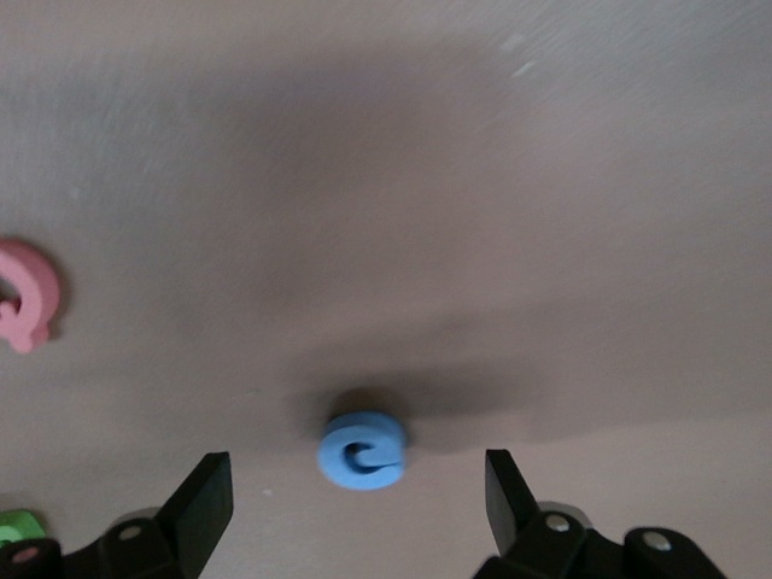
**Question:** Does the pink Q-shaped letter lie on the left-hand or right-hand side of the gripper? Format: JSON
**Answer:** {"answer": "left"}

